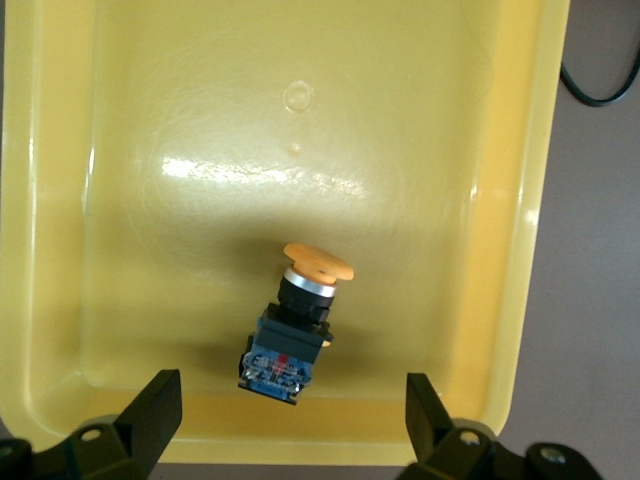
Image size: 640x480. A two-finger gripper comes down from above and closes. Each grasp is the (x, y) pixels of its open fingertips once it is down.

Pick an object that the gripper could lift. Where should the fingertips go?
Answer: [[244, 300], [346, 337]]

